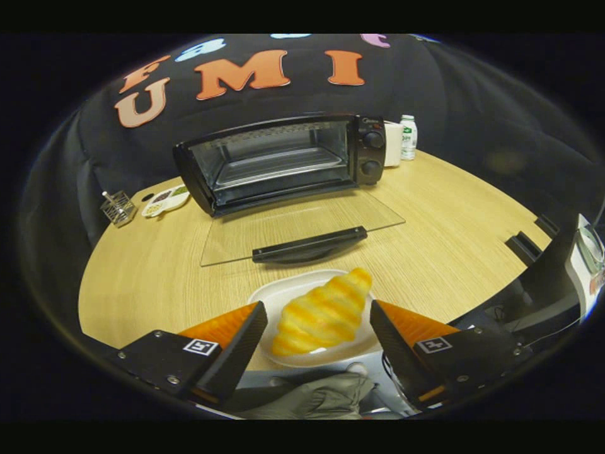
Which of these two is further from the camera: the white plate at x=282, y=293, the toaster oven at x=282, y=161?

the toaster oven

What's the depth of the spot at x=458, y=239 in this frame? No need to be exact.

0.28 meters

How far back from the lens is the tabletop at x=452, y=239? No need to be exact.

0.28 meters

